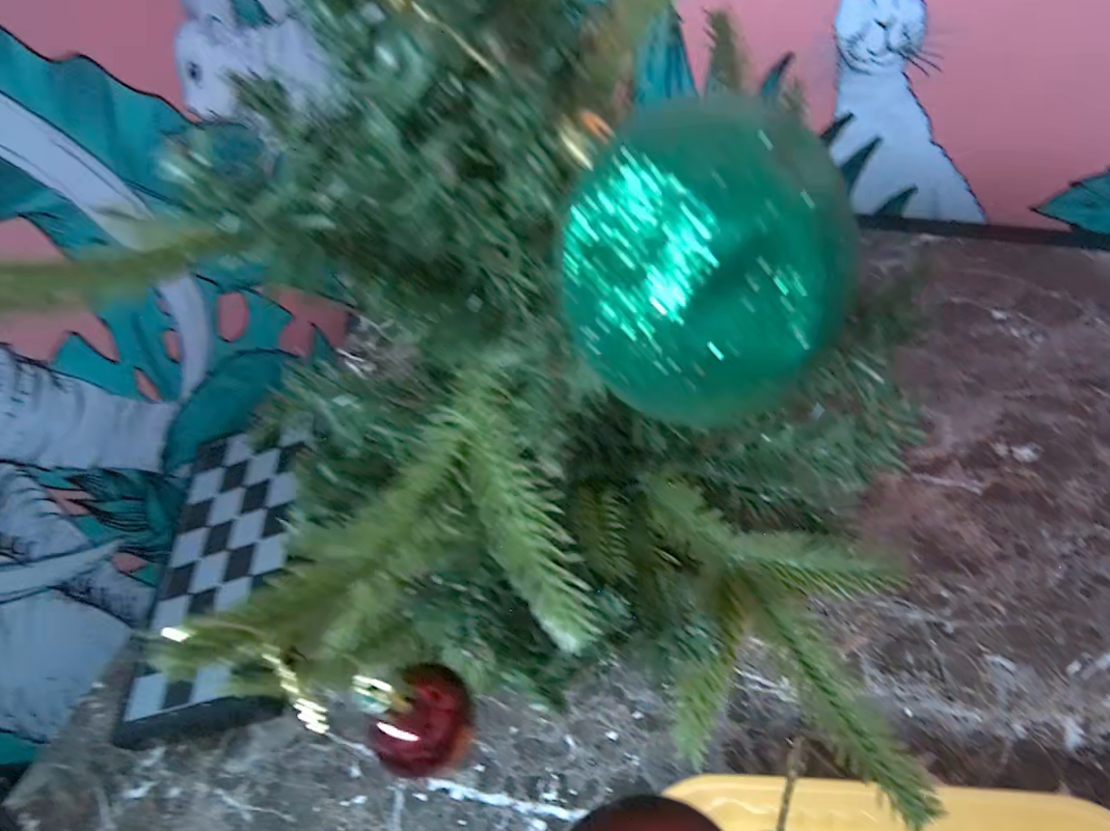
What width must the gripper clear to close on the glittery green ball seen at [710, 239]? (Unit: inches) 1.9 inches.
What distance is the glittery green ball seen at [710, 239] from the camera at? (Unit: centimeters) 11.1 centimeters.
